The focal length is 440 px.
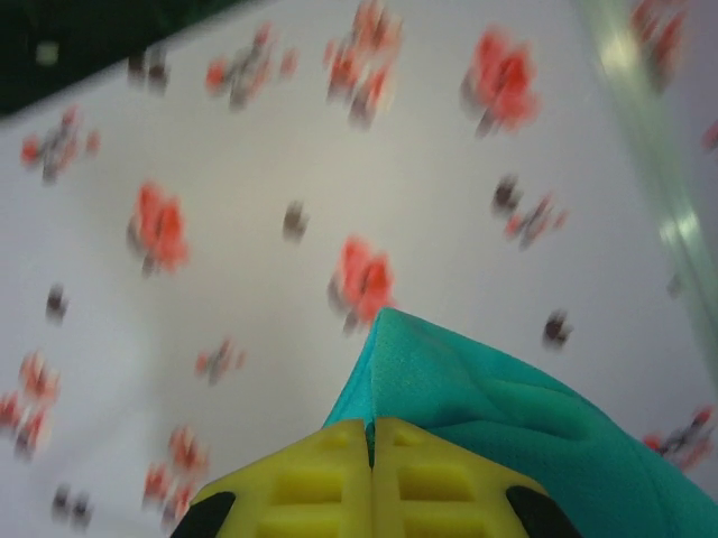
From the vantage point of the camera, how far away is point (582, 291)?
1.753ft

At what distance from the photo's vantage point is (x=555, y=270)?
53.5 cm

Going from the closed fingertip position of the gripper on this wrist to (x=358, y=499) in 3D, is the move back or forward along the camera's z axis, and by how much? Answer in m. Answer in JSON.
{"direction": "back", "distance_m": 0.031}

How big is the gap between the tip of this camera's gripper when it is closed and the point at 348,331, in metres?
0.48

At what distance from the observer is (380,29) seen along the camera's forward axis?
532 millimetres

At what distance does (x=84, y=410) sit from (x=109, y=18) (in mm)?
618

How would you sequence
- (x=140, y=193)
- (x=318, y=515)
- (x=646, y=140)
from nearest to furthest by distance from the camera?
1. (x=318, y=515)
2. (x=646, y=140)
3. (x=140, y=193)

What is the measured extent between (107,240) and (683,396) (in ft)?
2.53

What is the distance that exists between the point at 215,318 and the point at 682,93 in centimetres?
59.8

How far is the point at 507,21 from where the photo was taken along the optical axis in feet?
1.69

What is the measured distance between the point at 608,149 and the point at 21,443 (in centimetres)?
89.2

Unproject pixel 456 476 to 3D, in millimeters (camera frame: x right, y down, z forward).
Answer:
(15, 34, 71)

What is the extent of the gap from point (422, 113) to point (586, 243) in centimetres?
25.5

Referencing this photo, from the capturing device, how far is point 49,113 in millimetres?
586

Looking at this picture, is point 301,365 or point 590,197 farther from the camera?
point 301,365

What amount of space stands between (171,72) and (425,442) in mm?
623

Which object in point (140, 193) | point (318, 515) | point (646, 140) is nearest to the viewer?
point (318, 515)

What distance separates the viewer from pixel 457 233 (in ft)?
1.79

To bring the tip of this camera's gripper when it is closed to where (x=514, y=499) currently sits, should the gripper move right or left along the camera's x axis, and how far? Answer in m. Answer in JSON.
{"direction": "right", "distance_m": 0.020}

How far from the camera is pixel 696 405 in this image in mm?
530

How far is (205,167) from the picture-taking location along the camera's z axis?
0.57 metres

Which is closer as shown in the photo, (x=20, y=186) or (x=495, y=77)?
(x=495, y=77)

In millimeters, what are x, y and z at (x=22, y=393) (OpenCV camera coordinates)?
(-490, 180, 624)

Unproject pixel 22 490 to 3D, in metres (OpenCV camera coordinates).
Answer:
(-0.499, 0.325, 0.637)

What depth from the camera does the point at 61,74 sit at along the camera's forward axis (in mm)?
719

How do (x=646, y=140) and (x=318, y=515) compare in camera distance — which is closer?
(x=318, y=515)

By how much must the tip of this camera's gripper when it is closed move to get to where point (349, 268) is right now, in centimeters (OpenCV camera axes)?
(-1.8, -3.8, 46.9)
